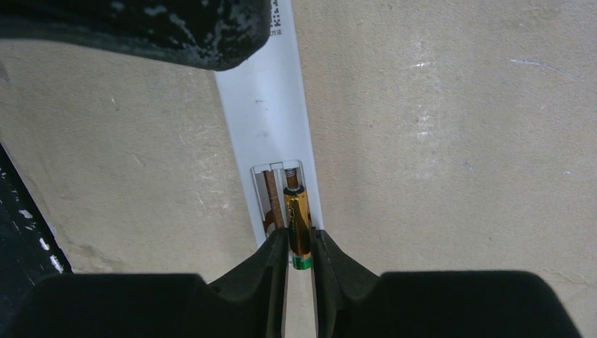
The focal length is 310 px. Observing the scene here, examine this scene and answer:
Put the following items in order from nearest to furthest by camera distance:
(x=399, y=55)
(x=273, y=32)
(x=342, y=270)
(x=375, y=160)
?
(x=342, y=270) < (x=273, y=32) < (x=399, y=55) < (x=375, y=160)

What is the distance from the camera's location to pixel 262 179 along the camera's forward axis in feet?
0.468

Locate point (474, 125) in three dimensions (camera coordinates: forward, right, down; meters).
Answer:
(0.157, 0.088, -0.025)

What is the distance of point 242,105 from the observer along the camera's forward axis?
127mm

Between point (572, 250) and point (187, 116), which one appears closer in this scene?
point (187, 116)

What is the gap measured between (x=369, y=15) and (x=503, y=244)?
0.159 meters

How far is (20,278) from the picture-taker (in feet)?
0.596

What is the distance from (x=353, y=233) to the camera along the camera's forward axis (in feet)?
0.594

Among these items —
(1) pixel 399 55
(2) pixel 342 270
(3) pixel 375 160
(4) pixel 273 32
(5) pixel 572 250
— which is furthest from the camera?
(5) pixel 572 250

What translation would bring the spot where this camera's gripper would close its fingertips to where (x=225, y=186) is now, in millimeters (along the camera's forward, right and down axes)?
(18, -41, -19)

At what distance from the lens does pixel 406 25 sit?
0.449ft

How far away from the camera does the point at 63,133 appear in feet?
0.494

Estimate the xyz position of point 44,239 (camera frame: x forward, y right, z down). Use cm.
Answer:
(17.3, -14.9, 3.8)

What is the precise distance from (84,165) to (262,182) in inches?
3.80

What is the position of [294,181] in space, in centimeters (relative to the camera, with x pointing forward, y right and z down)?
(14.2, -0.4, 0.4)

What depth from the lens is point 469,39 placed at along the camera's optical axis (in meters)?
0.140

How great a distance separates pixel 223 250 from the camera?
7.19 inches

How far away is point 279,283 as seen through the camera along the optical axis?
88mm

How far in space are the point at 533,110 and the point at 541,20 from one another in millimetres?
43

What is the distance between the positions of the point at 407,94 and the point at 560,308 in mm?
131

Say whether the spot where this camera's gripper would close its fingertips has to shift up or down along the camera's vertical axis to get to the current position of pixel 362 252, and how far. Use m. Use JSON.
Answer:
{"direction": "down", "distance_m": 0.022}

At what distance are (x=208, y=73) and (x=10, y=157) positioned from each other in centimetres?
11.3

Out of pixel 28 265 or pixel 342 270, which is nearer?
pixel 342 270

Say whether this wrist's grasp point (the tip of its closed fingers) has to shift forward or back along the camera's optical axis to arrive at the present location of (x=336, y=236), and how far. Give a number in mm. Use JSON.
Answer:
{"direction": "forward", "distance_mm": 33}

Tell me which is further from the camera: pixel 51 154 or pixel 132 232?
pixel 132 232

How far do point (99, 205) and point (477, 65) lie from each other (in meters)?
0.210

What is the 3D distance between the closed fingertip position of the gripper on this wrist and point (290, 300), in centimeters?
7.8
